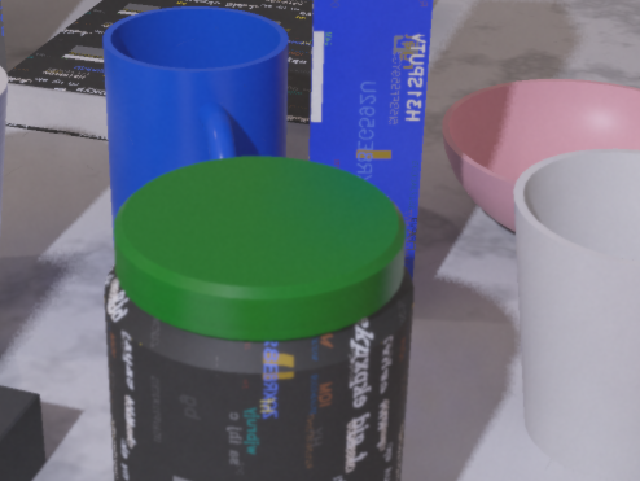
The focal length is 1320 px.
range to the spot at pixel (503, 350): 0.491 m
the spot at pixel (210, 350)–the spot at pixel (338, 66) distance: 0.178 m
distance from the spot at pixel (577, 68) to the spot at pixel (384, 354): 0.459 m
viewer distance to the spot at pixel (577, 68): 0.743 m
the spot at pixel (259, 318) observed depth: 0.301 m
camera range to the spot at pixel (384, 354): 0.320 m
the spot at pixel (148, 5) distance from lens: 0.740 m
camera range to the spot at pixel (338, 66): 0.459 m
